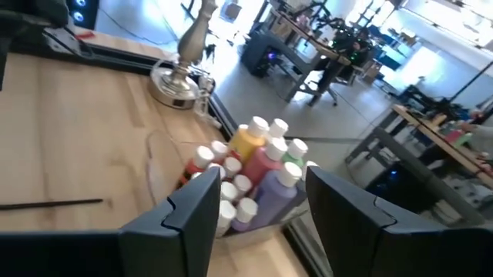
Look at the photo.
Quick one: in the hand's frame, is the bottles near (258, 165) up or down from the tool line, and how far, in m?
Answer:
Down 0.117 m.
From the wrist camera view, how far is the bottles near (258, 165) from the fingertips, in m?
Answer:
Approx. 0.268 m.
